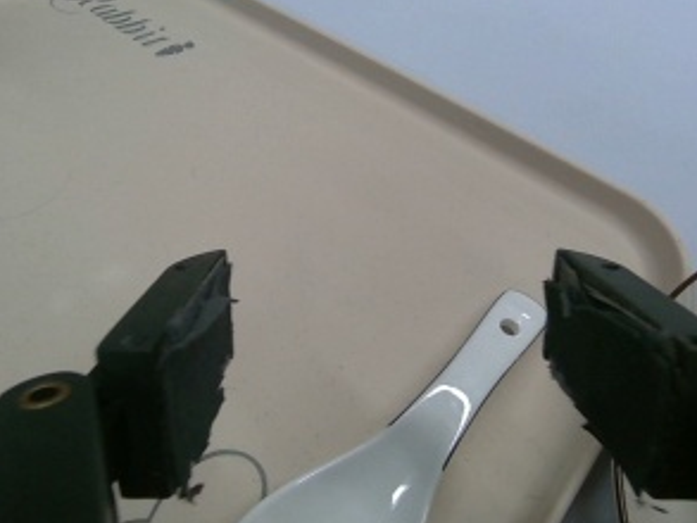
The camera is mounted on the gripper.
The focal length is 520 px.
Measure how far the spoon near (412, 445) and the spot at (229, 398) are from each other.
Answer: About 6 cm.
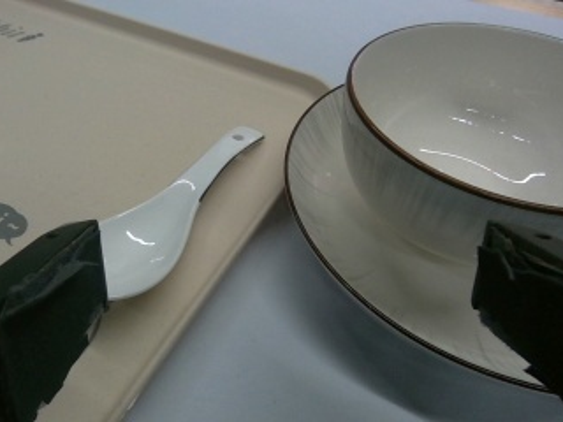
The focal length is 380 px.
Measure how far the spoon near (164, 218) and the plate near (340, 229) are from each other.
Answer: About 8 cm.
